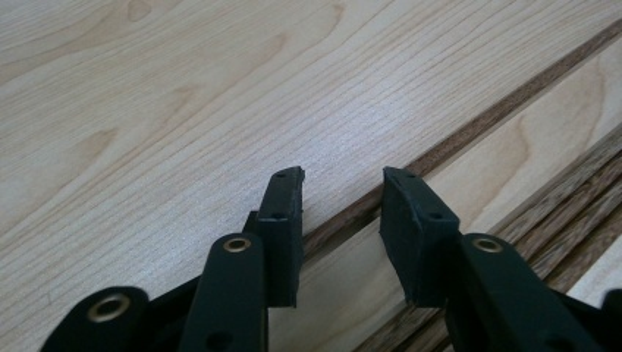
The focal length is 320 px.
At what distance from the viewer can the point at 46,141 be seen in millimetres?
123

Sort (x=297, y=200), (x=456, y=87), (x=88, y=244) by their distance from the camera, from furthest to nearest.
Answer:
(x=456, y=87)
(x=88, y=244)
(x=297, y=200)

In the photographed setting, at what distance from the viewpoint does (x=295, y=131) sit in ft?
0.411

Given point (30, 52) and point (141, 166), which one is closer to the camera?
point (141, 166)

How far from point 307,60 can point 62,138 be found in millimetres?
104

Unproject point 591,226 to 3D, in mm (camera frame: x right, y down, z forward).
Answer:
(94, 17, 105)

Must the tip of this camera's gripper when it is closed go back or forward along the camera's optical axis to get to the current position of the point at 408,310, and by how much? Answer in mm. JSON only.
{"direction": "back", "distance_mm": 18}

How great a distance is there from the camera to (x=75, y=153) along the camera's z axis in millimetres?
122

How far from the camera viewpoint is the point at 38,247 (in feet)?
0.351

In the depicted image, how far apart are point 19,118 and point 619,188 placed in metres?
0.228

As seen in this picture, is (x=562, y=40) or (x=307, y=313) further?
(x=562, y=40)

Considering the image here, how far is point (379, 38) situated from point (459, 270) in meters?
0.114

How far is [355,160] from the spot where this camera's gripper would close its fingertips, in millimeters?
16

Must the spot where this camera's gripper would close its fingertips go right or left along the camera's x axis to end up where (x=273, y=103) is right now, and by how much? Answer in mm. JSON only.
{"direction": "left", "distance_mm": 26}

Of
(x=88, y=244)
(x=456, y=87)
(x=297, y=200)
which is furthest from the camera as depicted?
(x=456, y=87)

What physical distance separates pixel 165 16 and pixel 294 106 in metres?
0.082

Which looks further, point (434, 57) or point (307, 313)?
point (434, 57)

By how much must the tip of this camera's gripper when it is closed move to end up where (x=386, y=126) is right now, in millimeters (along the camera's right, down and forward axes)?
(20, -26, 13)

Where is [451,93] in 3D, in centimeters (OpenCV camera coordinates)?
(5.9, -3.5, 13.3)

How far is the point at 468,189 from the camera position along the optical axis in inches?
4.53

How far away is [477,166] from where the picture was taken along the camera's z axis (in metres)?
0.119

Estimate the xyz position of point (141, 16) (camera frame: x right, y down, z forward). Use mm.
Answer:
(-81, -76, 151)

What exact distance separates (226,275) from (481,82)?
13.0cm

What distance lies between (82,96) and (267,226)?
0.114m

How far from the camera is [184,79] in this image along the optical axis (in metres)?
0.136

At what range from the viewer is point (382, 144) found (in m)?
0.123

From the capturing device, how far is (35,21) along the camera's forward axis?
0.150m
